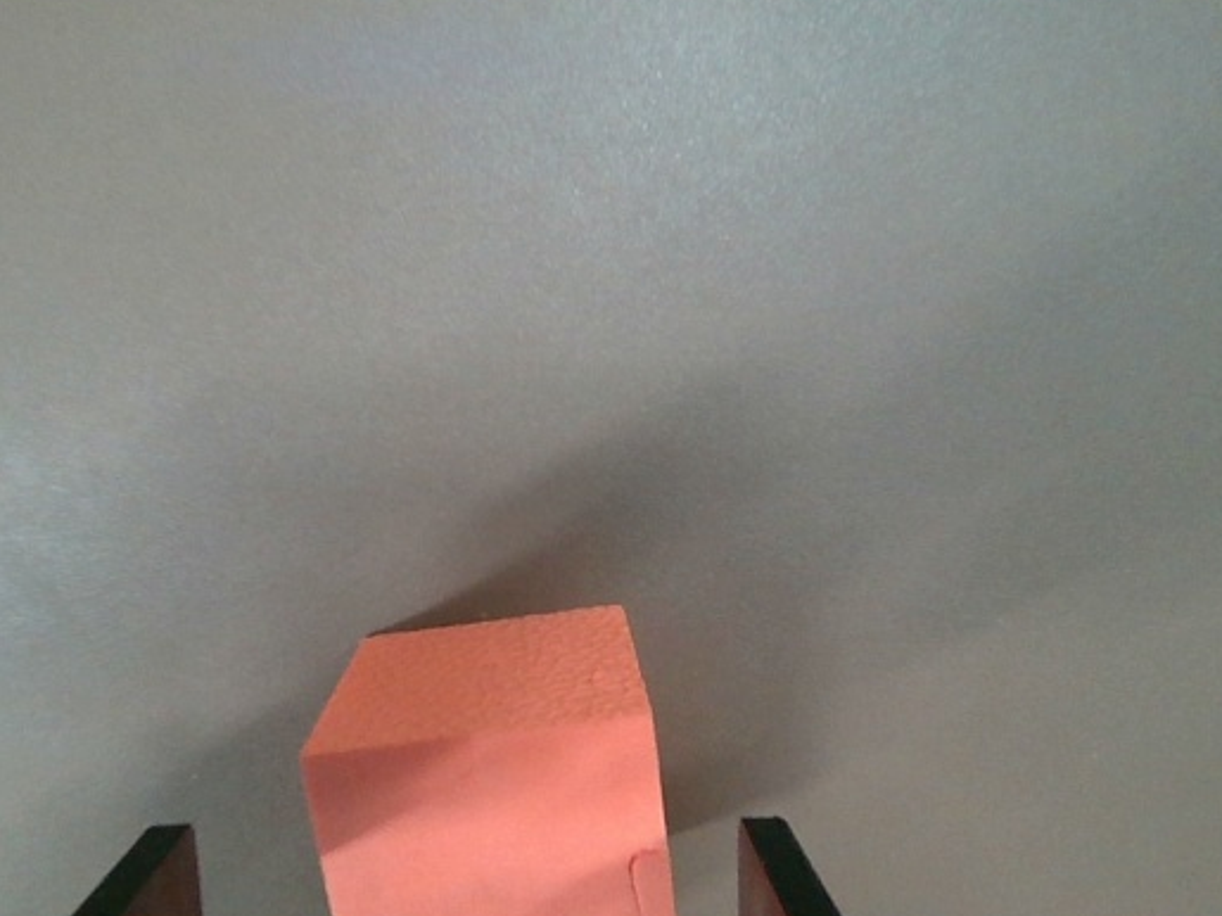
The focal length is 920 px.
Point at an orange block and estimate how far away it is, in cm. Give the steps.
Pixel: (482, 758)
Edge pixels: (320, 856), (662, 815)
Span in the image = √((662 - 320)² + (856 - 815)²) = 344 px
Actual span ≈ 5.6 cm
Distance from the camera = focal length · actual span / span in the image = 920 · 5.6 / 344 = 15.0 cm
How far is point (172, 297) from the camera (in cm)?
19.0
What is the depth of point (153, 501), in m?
0.200
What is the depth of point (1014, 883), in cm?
22.0
